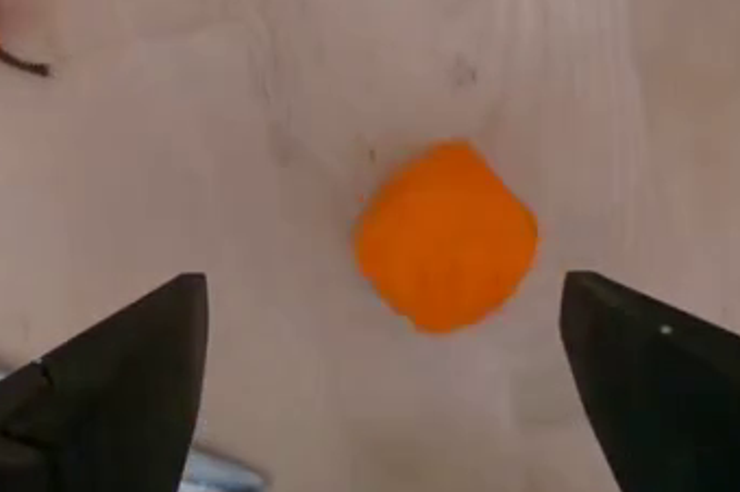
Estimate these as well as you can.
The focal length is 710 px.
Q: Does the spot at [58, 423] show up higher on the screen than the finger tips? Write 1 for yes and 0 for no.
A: 0.
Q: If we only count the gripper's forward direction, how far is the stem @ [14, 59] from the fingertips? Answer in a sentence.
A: The along-axis distance from the fingertips to the stem @ [14, 59] works out to 0.081 metres.
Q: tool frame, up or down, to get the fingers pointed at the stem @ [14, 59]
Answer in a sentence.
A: For pointing at the stem @ [14, 59], the required vertical shift in the gripper's own frame is up.
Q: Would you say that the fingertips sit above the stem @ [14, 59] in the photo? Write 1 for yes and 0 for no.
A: 0.
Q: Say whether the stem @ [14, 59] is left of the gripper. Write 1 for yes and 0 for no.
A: 1
